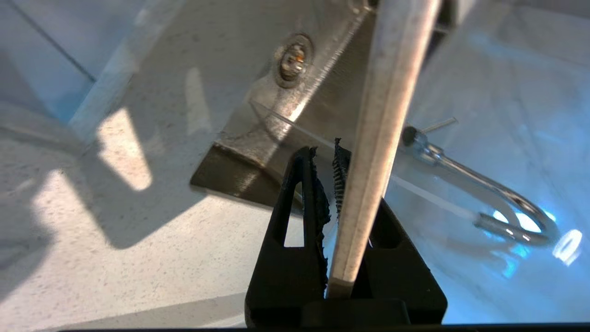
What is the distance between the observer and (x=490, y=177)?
2.009 ft

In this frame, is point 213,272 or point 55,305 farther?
point 213,272

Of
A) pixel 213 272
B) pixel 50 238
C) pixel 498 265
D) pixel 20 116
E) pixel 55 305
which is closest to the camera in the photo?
pixel 20 116

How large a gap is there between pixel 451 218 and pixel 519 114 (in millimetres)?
262

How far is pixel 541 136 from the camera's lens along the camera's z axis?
0.593 meters

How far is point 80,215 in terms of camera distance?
9.05 inches

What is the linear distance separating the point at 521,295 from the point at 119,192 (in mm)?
690

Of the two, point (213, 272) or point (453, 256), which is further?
point (453, 256)

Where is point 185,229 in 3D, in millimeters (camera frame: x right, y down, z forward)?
(-119, 68, 321)

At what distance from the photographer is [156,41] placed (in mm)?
206

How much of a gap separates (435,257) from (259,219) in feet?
1.391

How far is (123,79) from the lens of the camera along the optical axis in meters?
0.209

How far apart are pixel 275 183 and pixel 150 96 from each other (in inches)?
19.15

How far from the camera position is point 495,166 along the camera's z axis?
0.614 m

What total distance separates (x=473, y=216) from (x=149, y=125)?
1.424ft

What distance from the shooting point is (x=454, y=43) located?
640 mm

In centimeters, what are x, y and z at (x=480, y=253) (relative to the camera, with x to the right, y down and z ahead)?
(37.6, 17.6, 59.7)

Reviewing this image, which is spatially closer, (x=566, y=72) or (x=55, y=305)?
(x=55, y=305)

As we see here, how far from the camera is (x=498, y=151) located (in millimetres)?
618

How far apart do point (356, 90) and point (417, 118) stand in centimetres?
15.6

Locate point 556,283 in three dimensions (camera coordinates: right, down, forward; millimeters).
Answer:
(479, 213, 535)

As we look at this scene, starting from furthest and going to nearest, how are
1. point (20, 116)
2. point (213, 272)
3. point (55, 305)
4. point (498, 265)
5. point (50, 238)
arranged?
point (498, 265) > point (213, 272) > point (55, 305) > point (50, 238) > point (20, 116)

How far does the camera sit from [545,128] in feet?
1.948
